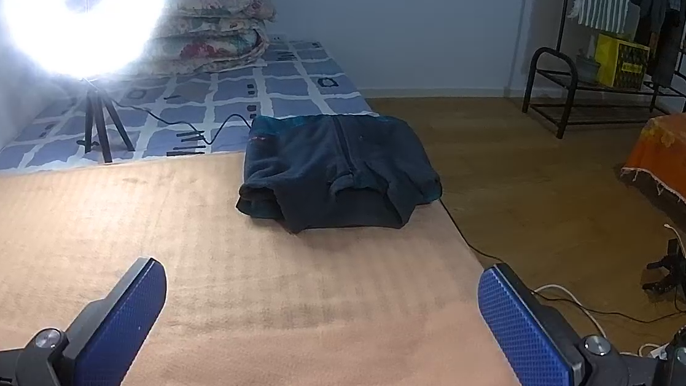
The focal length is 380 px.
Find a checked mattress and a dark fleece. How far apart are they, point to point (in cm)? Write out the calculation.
Checked mattress: pixel (292, 86), depth ≈ 110.6 cm
Dark fleece: pixel (341, 175), depth ≈ 54.3 cm
Offset in the image plane ≈ 24.6 cm
Depth offset = 110.6 − 54.3 = 56.3 cm
Total distance = √(offset in the image plane² + depth offset²) = √(24.6² + 56.3²) = 61.4 cm
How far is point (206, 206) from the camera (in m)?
0.57
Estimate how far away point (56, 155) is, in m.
0.74
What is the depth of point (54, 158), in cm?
72.5
